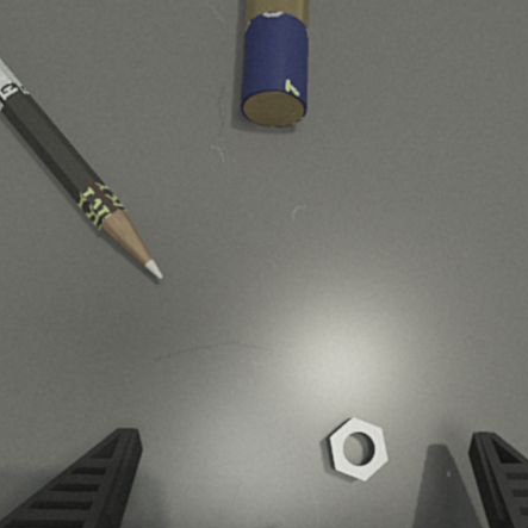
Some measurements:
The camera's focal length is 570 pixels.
To line the gripper up with the battery at column 275, row 62, it needs to move 0.3 inches left.
The arm's lateral step to align the jaws with the nut at column 373, row 448 is 0.7 inches right.
For the fingers to line up with the pencil at column 35, row 126, the hand should shift 2.8 inches left.
